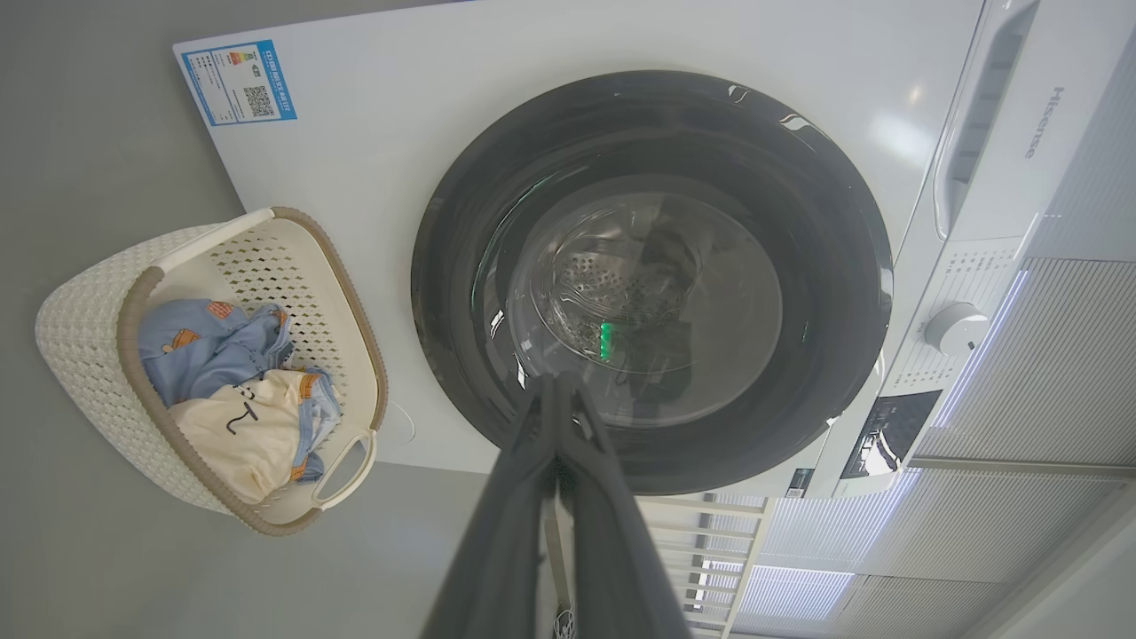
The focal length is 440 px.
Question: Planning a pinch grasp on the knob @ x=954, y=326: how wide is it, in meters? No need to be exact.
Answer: 0.05

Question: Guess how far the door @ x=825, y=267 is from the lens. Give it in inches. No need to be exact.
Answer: 15

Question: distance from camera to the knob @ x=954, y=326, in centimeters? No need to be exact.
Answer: 42

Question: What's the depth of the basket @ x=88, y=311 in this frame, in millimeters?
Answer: 288

